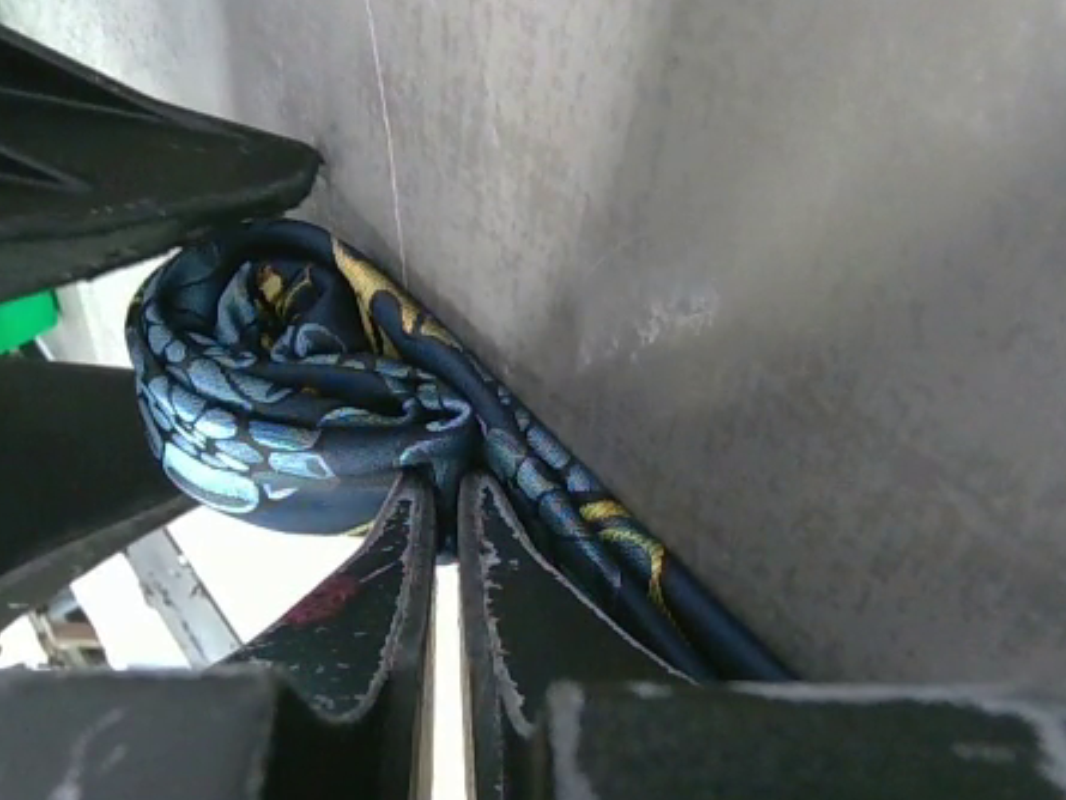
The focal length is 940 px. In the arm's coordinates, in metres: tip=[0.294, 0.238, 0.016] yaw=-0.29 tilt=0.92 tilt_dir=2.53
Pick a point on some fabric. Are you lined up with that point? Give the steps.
Fabric: at (300, 384)
Where the gripper would land, going straight down: (455, 489)
Offset right in the picture ≈ -0.016 m
Offset up in the picture ≈ 0.019 m
Picture right, in the arm's axes = (cos(yaw), sin(yaw)) = (cos(-0.29), sin(-0.29)) = (0.958, -0.286)
Picture up, in the arm's axes = (-sin(yaw), cos(yaw)) = (0.286, 0.958)
Move = offset right × picture right + offset up × picture up = -0.016 × (0.958, -0.286) + 0.019 × (0.286, 0.958) = (-0.010, 0.023) m
Goal = tip + move = (0.294, 0.238) + (-0.010, 0.023) = (0.284, 0.261) m
Distance to move = √((-0.010)² + 0.023²) = 0.025 m
Lined up (within 0.02 m)? 0.025 ≥ 0.02, so no
